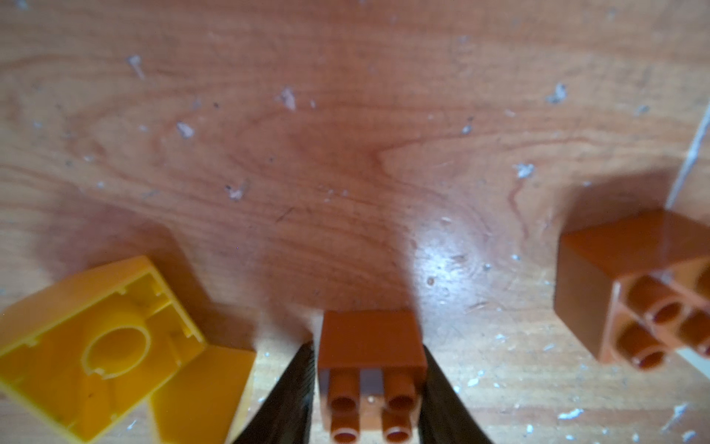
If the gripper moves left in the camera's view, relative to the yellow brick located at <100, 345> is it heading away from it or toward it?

toward it

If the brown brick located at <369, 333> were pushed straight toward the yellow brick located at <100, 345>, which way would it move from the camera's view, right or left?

left

